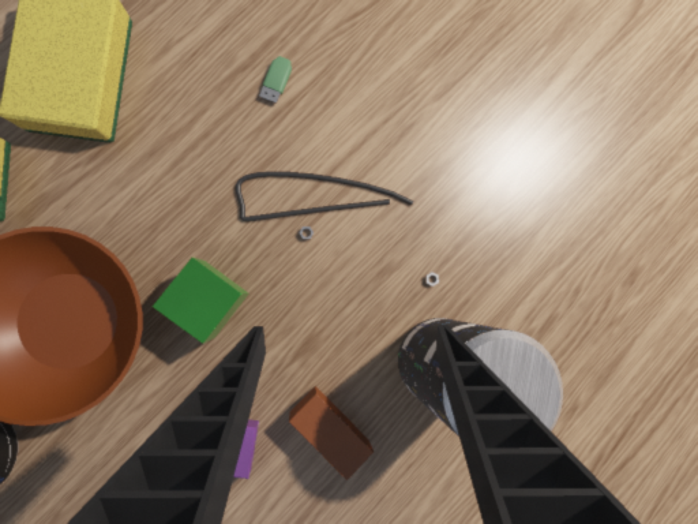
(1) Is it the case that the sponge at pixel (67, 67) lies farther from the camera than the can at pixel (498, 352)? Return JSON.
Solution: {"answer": true}
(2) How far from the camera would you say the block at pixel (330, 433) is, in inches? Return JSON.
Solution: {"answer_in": 12.3}
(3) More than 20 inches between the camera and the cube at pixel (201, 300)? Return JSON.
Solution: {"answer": false}
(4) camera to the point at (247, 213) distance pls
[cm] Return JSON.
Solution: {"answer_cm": 34.4}
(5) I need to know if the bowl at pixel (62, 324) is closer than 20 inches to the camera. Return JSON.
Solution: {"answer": true}
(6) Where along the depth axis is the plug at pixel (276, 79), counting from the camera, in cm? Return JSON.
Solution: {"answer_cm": 34.7}
